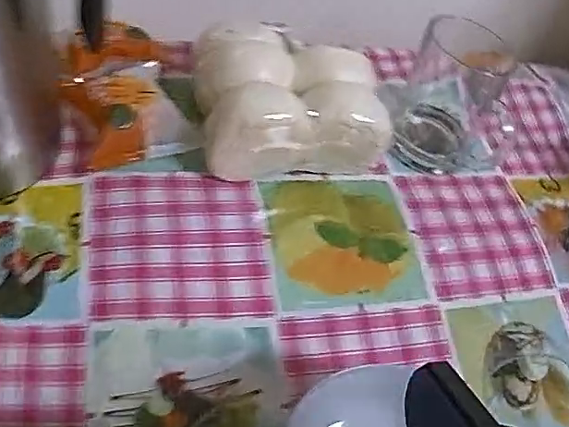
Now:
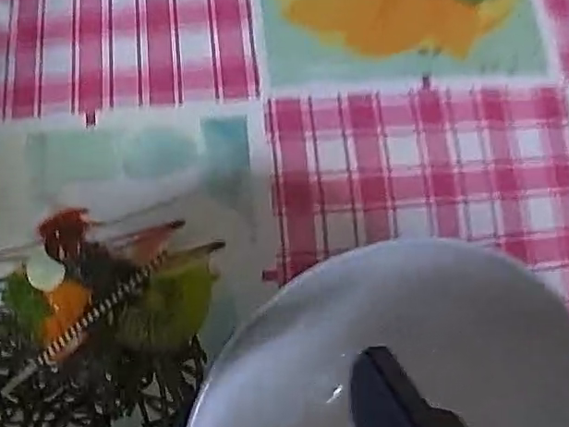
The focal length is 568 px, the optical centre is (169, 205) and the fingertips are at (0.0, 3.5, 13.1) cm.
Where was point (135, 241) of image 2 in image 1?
[212, 390]
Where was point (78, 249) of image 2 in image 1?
[180, 393]
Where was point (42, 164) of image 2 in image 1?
[155, 347]
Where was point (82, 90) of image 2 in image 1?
[177, 307]
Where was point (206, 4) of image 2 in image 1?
[245, 264]
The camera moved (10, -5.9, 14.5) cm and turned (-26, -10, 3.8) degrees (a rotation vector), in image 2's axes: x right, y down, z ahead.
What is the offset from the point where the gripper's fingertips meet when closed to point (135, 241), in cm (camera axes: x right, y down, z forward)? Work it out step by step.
In image 1: (212, 390)
Lens distortion: small
Without the rotation = (212, 390) rotated by (26, 10, -3.8) degrees = (316, 120)
Parallax in x = 316 - 135 = 181 px
Pixels from centre = 316 - 169 = 147 px
Depth = (focal length × move right - pixels from centre × move ahead) / parallax = (568 × 10 - 147 × 14.5) / 181 = (5680 - 2131.5) / 181 = 3548.5 / 181 = 19.6 cm
Right of the camera = (x - centre x) × depth / focal length = (135 - 169) × 19.6 / 568 = -1.2 cm
Down from the camera = (y - centre y) × depth / focal length = (241 - 205) × 19.6 / 568 = 1.2 cm
From the fingertips = (right, down, depth) - fingertips = (-1.2, 1.2, 19.6) - (0.0, 3.5, 13.1) = (-1.2, -2.3, 6.5) cm
Would closing now pinch that exact spot? no
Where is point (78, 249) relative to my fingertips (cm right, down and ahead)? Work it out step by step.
In image 1: (180, 393)
Lens distortion: small
Without the rotation = (180, 393) rotated by (26, 10, -3.8) degrees = (283, 124)
Parallax in x = 283 - 78 = 205 px
Pixels from centre = 283 - 169 = 114 px
Depth = (focal length × move right - pixels from centre × move ahead) / parallax = (568 × 10 - 114 × 14.5) / 205 = (5680 - 1653) / 205 = 4027 / 205 = 19.6 cm
Right of the camera = (x - centre x) × depth / focal length = (78 - 169) × 19.6 / 568 = -3.1 cm
Down from the camera = (y - centre y) × depth / focal length = (249 - 205) × 19.6 / 568 = 1.5 cm
From the fingertips = (right, down, depth) - fingertips = (-3.1, 1.5, 19.6) - (0.0, 3.5, 13.1) = (-3.1, -2.0, 6.5) cm
Would closing now pinch that exact spot? no
